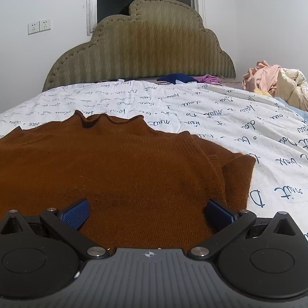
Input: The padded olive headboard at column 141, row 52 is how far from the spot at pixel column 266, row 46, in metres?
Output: 1.491 m
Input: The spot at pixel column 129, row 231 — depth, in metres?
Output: 0.119 m
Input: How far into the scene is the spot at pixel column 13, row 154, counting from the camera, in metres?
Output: 0.204 m
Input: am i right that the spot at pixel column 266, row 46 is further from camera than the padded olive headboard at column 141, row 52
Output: Yep
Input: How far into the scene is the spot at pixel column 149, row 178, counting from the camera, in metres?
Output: 0.169 m
